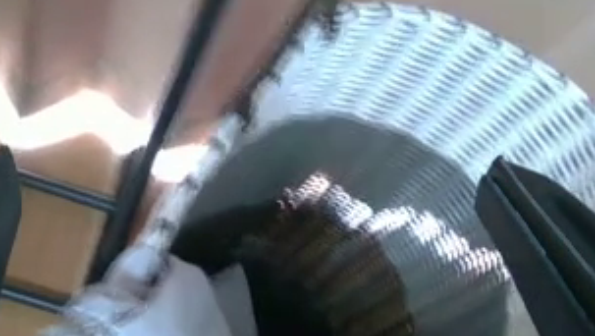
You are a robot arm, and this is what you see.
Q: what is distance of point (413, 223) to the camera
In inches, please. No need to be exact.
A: About 31 inches
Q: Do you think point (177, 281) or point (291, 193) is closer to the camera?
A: Point (177, 281)
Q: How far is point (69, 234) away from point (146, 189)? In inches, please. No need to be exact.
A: About 8 inches
